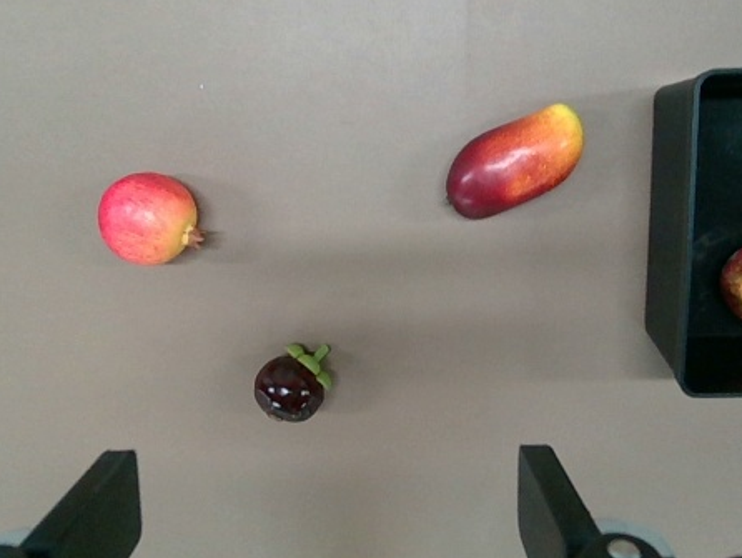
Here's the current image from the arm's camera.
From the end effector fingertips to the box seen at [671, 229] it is 42.0 cm.
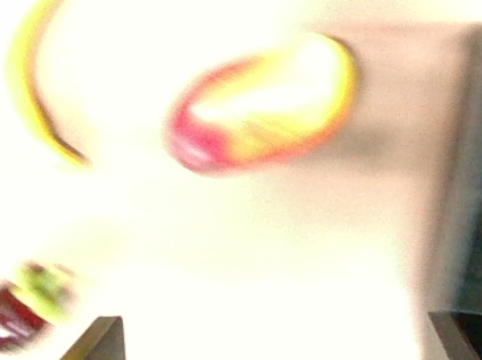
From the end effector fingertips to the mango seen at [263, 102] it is 14.6 cm.
